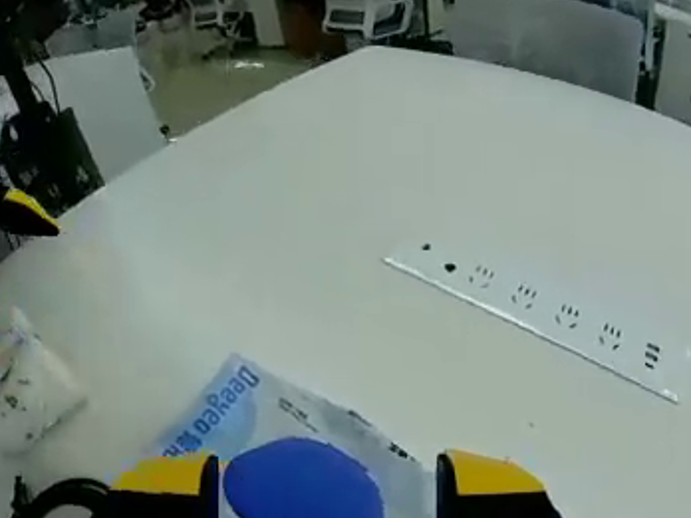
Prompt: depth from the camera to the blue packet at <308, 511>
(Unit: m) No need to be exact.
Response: Close to 0.22 metres.

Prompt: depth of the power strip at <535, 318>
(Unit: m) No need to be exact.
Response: Close to 0.32 metres.

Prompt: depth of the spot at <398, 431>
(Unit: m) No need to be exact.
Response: Close to 0.26 metres.

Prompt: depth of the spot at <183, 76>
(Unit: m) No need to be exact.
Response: Close to 3.69 metres.

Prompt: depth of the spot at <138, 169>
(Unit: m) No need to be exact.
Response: Close to 0.59 metres.

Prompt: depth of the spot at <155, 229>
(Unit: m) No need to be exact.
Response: Close to 0.46 metres.

